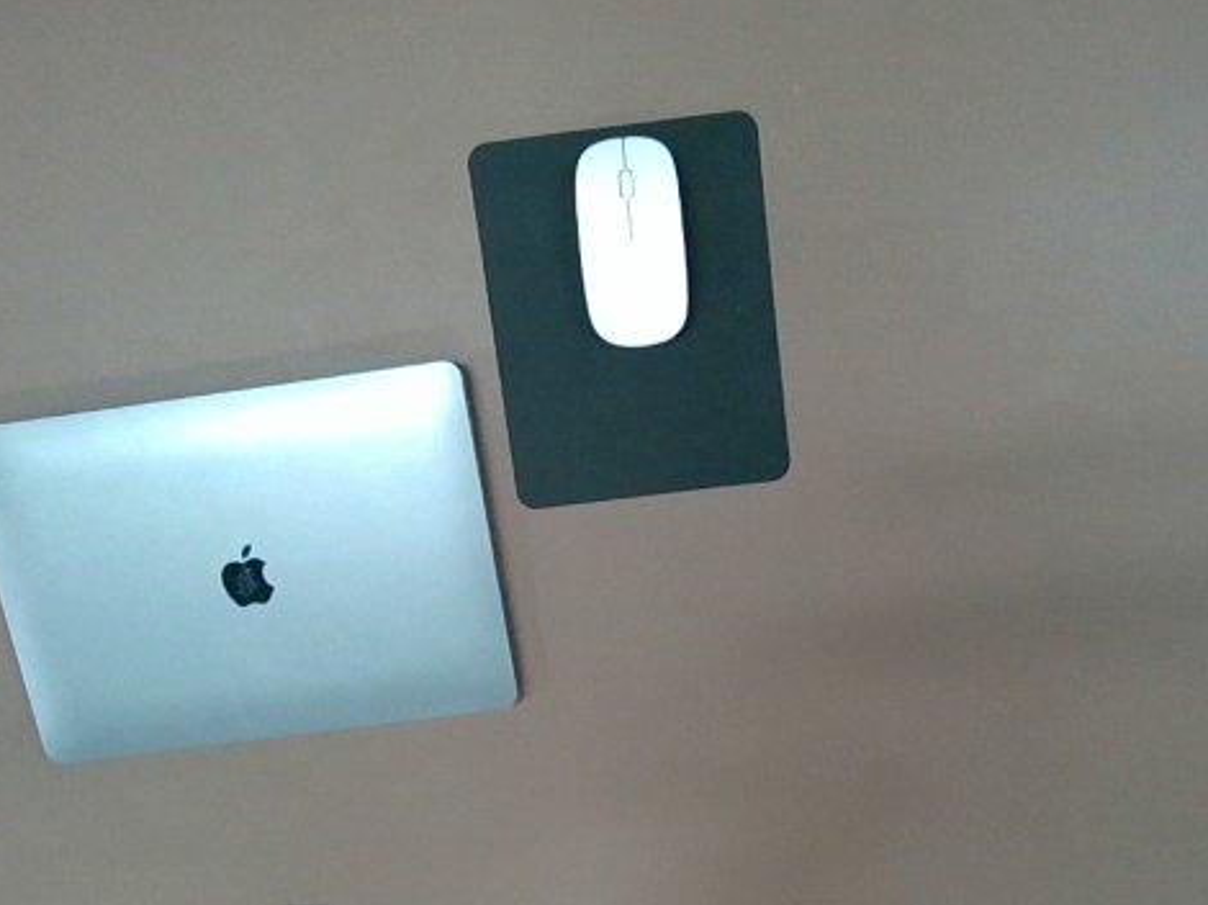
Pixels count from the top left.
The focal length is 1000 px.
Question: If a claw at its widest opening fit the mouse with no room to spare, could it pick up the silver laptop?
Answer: no

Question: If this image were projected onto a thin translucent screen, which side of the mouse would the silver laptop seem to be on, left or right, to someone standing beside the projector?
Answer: left

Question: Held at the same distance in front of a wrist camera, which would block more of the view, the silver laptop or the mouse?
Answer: the silver laptop

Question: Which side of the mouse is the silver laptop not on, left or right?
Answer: right

